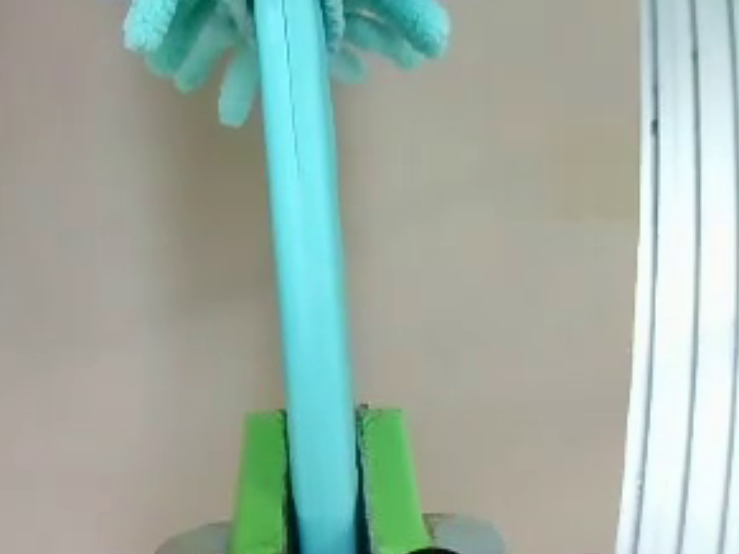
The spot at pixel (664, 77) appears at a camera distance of 0.57 meters.
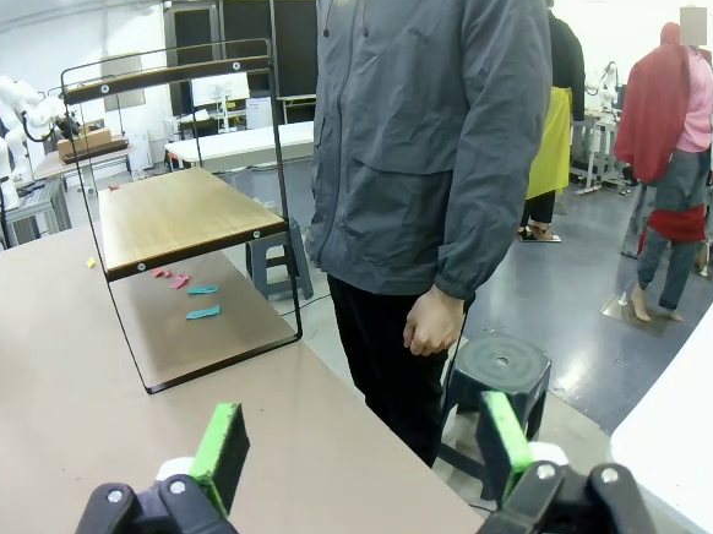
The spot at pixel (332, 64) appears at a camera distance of 0.69 meters.
